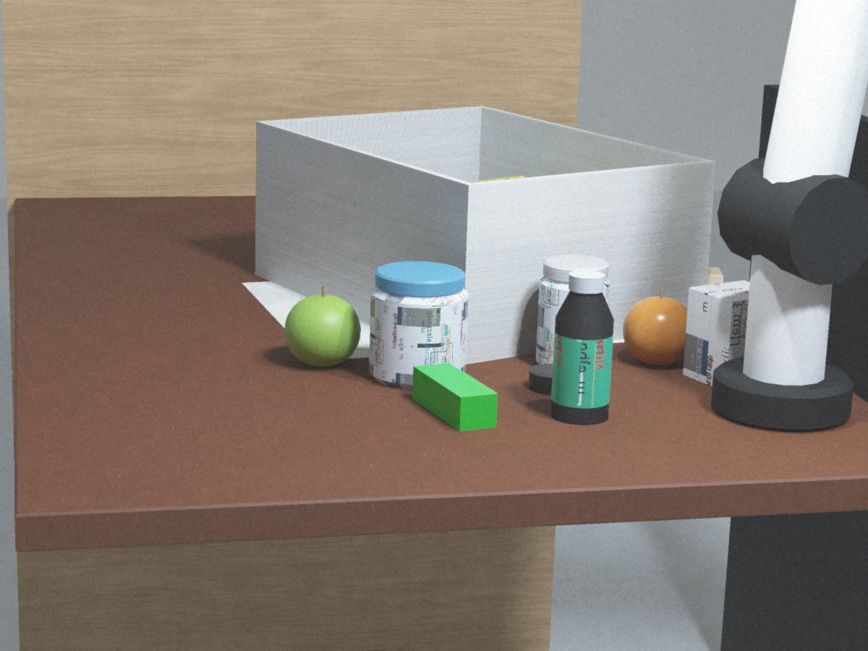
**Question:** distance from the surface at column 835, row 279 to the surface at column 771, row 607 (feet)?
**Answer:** Approximately 3.9ft.

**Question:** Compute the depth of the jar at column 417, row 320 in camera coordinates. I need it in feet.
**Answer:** Approximately 5.4ft.

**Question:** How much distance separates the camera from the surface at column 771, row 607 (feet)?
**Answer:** Approximately 8.7ft.

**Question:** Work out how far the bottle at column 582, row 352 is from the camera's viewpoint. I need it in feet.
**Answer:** Approximately 5.1ft.

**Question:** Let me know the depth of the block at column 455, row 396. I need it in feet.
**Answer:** Approximately 5.1ft.

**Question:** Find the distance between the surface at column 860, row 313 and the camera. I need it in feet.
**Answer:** Approximately 7.7ft.

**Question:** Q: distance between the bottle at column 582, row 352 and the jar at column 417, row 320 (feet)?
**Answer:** Approximately 0.5ft.

